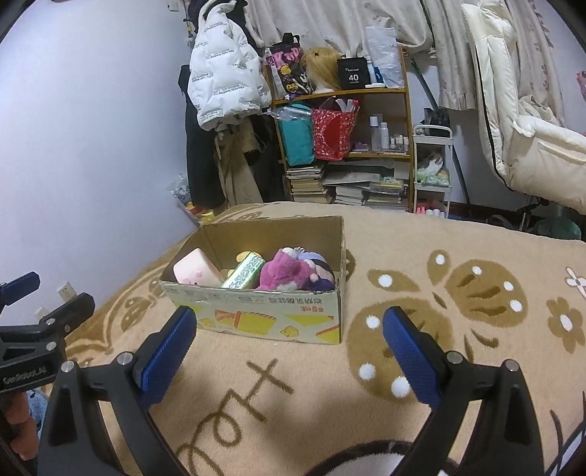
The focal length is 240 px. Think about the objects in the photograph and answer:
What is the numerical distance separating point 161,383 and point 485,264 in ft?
1.606

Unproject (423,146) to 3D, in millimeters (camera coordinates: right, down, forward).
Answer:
(688, -486, 1039)

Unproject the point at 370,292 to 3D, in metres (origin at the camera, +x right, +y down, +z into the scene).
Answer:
(0.123, 0.085, 0.351)

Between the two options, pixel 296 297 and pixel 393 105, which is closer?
pixel 296 297

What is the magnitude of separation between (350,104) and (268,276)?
950 millimetres

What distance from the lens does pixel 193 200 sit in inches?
48.91

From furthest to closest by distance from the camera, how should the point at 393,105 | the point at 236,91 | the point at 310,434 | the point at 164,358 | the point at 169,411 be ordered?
the point at 393,105, the point at 236,91, the point at 169,411, the point at 310,434, the point at 164,358

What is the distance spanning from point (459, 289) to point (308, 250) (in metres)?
0.263

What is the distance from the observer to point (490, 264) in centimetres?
32.8

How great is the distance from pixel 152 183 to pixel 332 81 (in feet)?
3.651

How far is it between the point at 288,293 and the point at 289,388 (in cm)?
12.7

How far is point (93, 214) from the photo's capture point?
87.3 centimetres

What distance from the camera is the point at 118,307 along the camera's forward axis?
41.6cm

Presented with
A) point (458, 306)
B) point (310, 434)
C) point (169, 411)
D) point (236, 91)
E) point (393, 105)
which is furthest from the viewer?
point (393, 105)

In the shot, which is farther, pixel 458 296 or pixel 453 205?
pixel 453 205

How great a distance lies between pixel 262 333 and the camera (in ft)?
1.000

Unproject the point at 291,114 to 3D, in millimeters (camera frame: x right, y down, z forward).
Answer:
(-5, -620, 1066)

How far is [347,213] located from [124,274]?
1224 millimetres

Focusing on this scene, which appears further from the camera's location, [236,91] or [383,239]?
[236,91]

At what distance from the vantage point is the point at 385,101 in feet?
3.497

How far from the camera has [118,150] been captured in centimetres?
92.8

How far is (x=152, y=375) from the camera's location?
6.0 centimetres

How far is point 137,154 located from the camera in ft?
3.373
